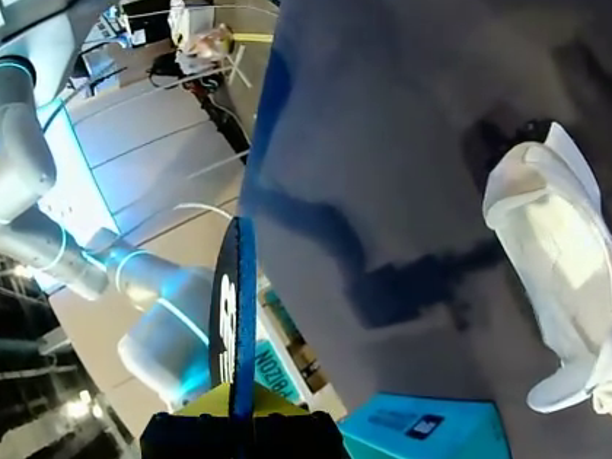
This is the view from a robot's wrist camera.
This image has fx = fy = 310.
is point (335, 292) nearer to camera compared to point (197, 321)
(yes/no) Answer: No
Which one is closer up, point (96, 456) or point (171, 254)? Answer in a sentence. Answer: Point (171, 254) is in front.
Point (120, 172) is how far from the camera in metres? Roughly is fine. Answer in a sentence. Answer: I'd estimate 2.1 m.
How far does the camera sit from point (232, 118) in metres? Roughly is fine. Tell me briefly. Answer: 2.4 m.
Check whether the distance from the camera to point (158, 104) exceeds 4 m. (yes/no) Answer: No
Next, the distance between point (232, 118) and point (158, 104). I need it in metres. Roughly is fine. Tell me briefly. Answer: 0.7 m or so.
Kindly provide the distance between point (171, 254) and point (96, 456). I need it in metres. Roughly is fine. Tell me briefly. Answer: About 5.2 m apart.
